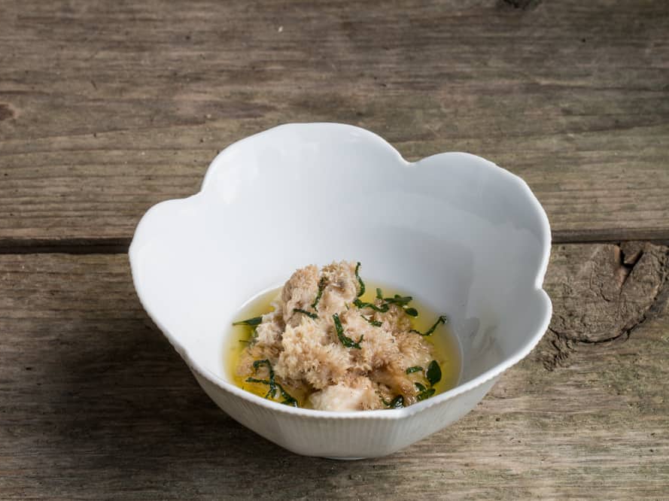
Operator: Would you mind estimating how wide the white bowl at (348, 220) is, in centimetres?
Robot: 15.9
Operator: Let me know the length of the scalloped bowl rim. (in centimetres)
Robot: 12.8
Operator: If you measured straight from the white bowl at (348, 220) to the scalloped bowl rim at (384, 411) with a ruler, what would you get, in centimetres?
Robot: 14.2
